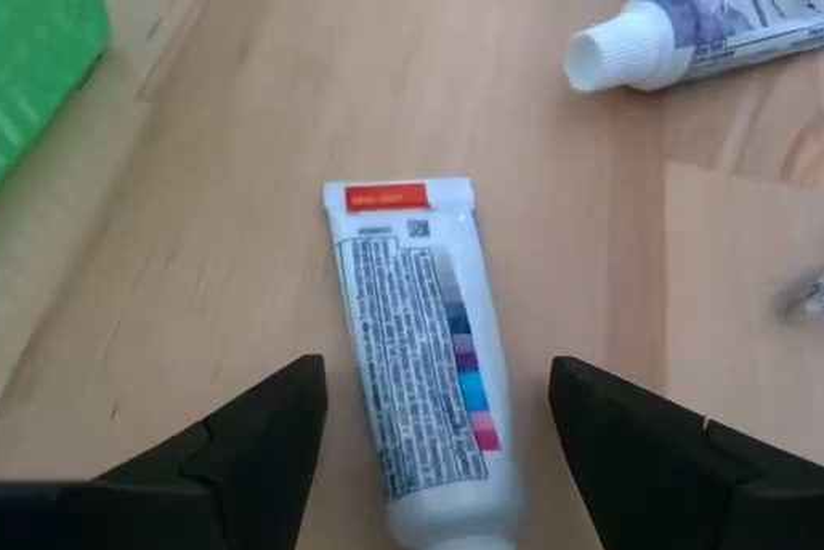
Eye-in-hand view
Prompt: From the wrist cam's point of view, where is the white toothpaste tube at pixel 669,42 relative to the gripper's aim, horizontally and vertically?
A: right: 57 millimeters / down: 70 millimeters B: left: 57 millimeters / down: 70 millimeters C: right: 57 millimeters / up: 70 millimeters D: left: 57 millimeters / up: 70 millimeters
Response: C

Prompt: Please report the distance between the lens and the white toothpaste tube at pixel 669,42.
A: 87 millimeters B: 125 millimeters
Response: B

